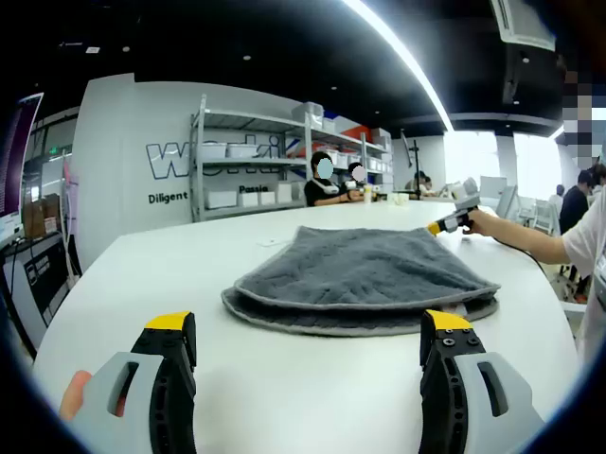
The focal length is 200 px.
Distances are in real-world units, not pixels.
(1) How far off is the spot at (409, 270) from the spot at (213, 343)? Tell me briefly.
Solution: 231 mm
(2) Depth estimate for the spot at (316, 334), please. Tell me briefly.
Solution: Close to 157 mm.
(3) Give the depth of the spot at (306, 162) relative to the camera. Tell me briefly.
Solution: 2639 mm.
(4) I want to know how far the spot at (305, 163) is from the camera. Answer in a sentence.
Solution: It's about 2644 mm away.
(5) Say which is more distant from the camera: the spot at (239, 120) or the spot at (280, 340). Answer in a sentence.
Solution: That would be the spot at (239, 120).
(6) Order the spot at (409, 270) and the spot at (213, 343) by distance to the camera: which is closest? Answer in a sentence.
Solution: That would be the spot at (213, 343).
